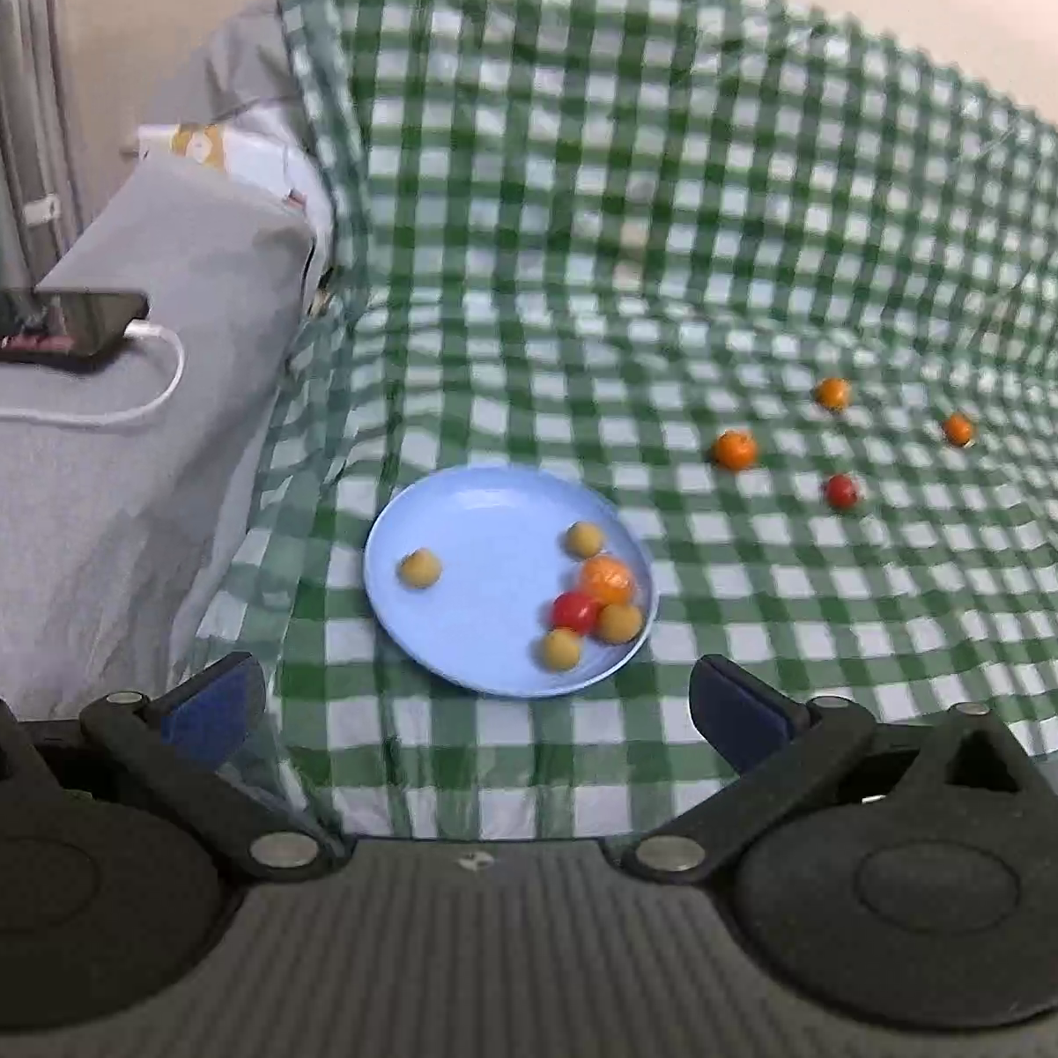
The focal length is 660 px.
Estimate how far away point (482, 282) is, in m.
0.757
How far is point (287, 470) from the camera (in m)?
0.481
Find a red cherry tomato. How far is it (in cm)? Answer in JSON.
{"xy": [575, 610], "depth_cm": 41.7}
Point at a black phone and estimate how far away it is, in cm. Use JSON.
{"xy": [46, 326], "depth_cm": 33.6}
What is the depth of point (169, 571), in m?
0.359
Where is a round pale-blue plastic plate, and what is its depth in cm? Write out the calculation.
Location: (483, 529)
Edges: (370, 530), (648, 632)
Size in pixels = √((648 - 370)² + (632 - 530)²) = 296 px
True size ≈ 20.0 cm
Depth = focal length × true size / size in pixels = 660 × 20.0 / 296 = 44.6 cm
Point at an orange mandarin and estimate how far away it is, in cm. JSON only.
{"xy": [606, 579], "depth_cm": 42.9}
